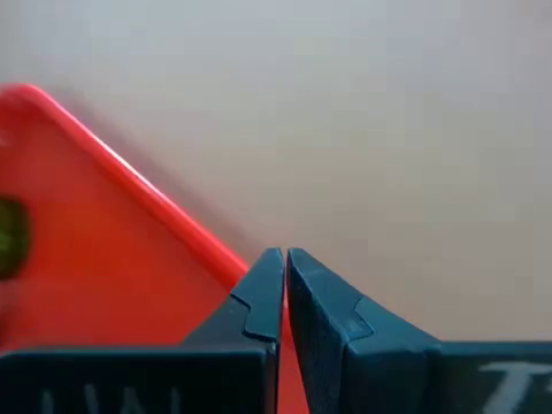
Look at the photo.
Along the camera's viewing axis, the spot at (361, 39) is 8.1 inches out.
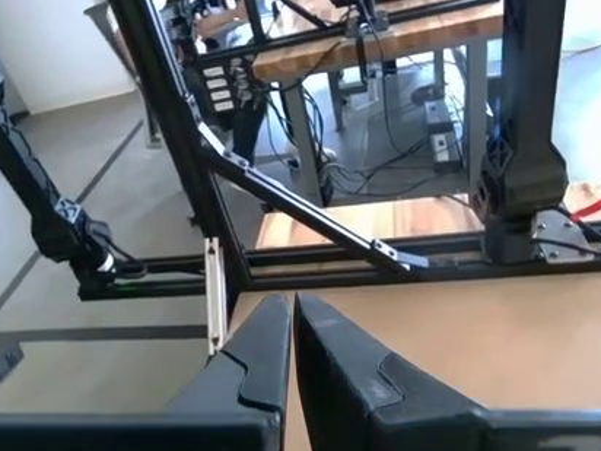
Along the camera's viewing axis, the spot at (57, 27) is 152.0 inches out.
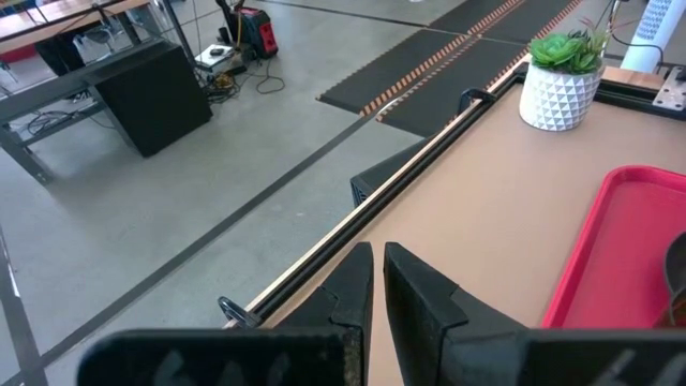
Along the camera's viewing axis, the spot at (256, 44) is 123.4 inches out.
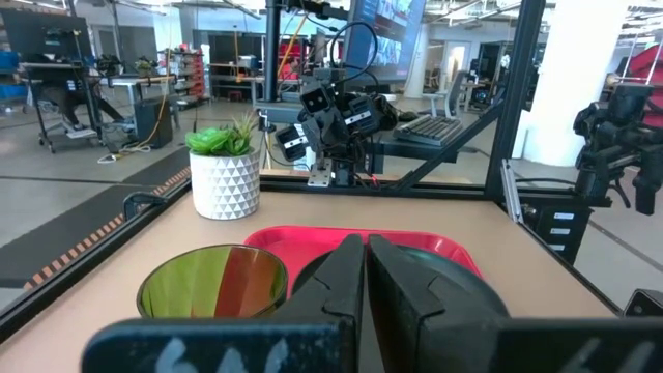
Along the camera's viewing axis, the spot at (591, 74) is 143.4 inches out.
